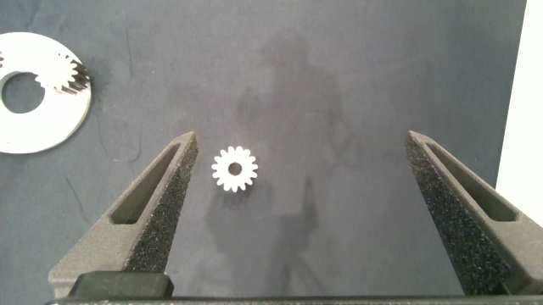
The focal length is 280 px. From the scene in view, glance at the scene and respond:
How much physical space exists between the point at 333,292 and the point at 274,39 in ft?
1.075

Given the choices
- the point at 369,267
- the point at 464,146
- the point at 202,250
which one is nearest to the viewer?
the point at 202,250

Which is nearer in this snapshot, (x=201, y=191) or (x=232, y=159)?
(x=232, y=159)

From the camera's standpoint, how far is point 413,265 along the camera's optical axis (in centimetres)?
35.1

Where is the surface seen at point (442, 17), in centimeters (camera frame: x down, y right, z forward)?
(-19.2, 23.7, 38.7)

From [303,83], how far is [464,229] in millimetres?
294

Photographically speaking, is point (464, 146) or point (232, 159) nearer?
point (232, 159)

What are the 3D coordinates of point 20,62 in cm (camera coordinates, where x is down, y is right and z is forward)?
(-10.3, -28.8, 31.0)

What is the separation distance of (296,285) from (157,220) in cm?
29.2

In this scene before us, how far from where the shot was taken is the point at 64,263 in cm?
6.6

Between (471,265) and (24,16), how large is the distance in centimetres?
47.1

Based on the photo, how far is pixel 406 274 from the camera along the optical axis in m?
0.349

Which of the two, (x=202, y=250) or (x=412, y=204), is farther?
(x=412, y=204)

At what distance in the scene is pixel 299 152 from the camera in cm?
34.6

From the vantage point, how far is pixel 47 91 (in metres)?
0.314

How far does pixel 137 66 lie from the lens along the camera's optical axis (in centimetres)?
33.2

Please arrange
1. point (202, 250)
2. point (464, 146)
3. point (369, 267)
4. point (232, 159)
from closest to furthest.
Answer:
point (232, 159), point (202, 250), point (369, 267), point (464, 146)

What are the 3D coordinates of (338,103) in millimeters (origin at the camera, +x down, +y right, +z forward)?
(-64, 82, 357)

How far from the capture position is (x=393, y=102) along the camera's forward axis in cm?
36.6

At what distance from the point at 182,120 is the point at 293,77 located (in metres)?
0.148

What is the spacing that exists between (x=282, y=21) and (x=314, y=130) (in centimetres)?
14.9

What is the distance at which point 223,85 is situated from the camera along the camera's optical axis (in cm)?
34.2

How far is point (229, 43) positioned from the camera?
347 millimetres
